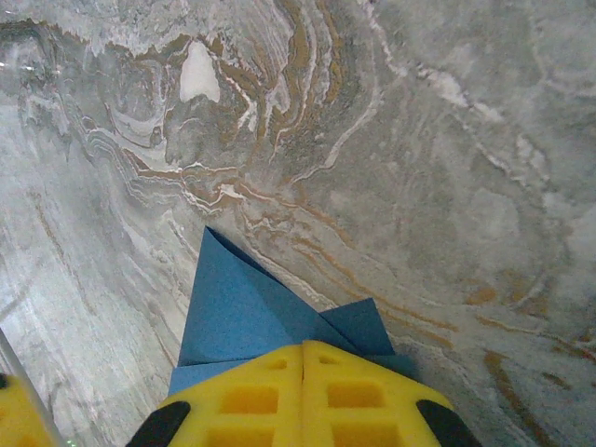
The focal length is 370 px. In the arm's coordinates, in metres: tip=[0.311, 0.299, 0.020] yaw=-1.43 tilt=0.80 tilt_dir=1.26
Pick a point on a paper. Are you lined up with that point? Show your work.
Paper: pixel (247, 313)
Where the gripper would land, going straight down: (311, 356)
Gap right in the image ≈ -0.024 m
Gap up in the image ≈ 0.006 m
Image right, in the arm's axes = (cos(yaw), sin(yaw)) = (cos(-1.43), sin(-1.43)) = (0.140, -0.990)
Image up, in the arm's axes = (-sin(yaw), cos(yaw)) = (0.990, 0.140)
Move = gap right × image right + gap up × image up = -0.024 × (0.140, -0.990) + 0.006 × (0.990, 0.140) = (0.003, 0.025) m
Target = tip + move = (0.311, 0.299) + (0.003, 0.025) = (0.314, 0.324) m
Distance to move = √(0.003² + 0.025²) = 0.025 m
Lined up (within 0.02 m)? 0.025 ≥ 0.02, so no
